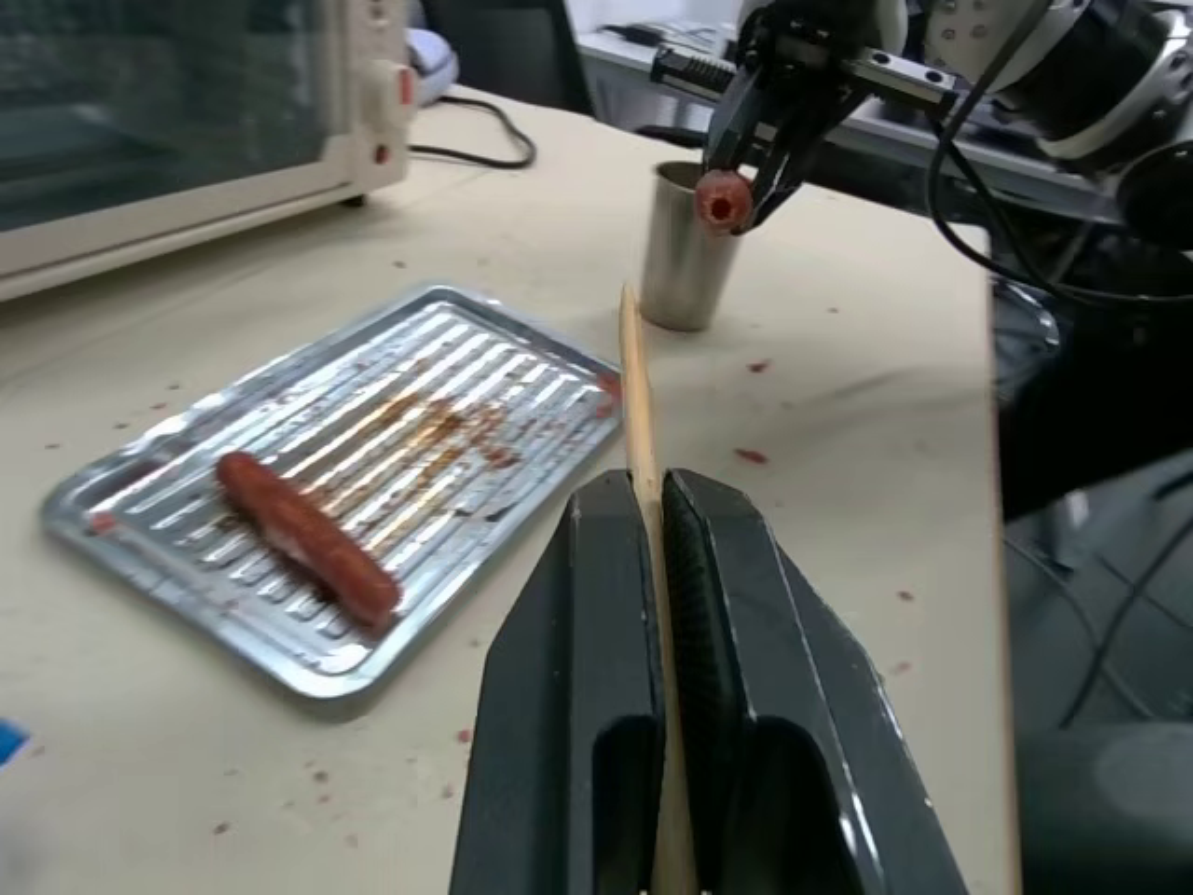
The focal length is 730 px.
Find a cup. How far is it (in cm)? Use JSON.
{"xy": [690, 260], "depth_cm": 41.0}
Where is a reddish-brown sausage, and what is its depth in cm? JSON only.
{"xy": [291, 523], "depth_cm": 25.2}
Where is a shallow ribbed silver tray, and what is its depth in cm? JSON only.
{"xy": [437, 418], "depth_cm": 32.9}
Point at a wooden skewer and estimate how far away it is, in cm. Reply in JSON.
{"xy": [673, 806], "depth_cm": 6.7}
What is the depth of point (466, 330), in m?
0.391
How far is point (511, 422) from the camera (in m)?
0.337
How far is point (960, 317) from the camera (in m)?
0.551
